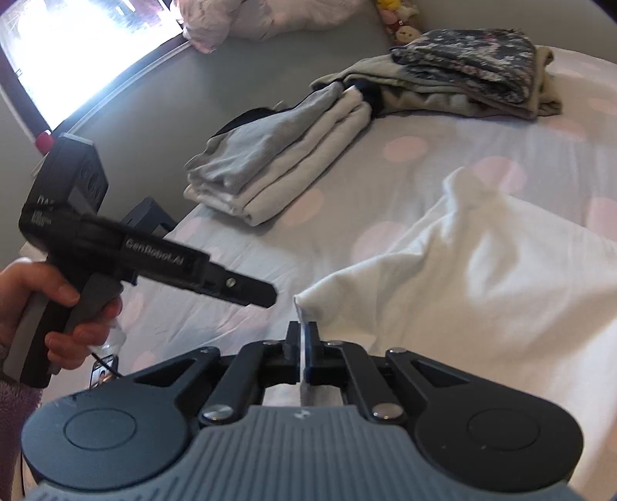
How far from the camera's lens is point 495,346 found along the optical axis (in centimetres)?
17.7

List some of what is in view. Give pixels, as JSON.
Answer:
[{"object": "bright window", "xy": [77, 58]}]

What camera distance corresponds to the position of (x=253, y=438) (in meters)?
0.049

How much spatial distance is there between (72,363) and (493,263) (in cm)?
35.2

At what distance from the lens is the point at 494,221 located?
23.7 cm

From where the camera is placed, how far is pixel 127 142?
1.025 meters

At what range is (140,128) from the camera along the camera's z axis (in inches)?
40.54

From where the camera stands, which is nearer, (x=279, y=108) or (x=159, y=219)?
(x=279, y=108)

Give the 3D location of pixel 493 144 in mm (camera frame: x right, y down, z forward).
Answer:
(260, -162, 310)

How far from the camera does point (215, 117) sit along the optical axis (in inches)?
46.86

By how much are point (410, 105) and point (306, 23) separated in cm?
112.4

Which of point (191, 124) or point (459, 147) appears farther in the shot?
point (191, 124)

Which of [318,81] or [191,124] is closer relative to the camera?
[318,81]

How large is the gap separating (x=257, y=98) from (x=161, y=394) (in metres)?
1.463

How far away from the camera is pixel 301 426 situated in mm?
53

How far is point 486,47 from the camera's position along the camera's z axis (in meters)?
0.321

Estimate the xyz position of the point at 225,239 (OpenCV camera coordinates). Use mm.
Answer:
(-126, -38, 455)

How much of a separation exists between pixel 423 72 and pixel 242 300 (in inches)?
17.67
